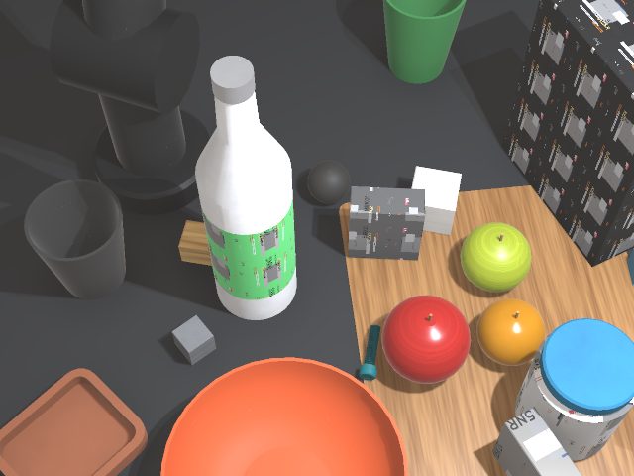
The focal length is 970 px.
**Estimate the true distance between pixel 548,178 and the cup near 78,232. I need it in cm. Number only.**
45.4

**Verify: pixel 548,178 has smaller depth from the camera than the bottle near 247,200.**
Nope

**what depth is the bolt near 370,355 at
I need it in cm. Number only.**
87.3

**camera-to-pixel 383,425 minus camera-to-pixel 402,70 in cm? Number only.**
-24.0

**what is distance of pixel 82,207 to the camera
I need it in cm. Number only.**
90.1

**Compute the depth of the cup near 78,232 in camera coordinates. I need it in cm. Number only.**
92.5

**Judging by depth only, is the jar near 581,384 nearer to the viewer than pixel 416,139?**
Yep

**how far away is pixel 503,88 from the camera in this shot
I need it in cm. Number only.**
105.2

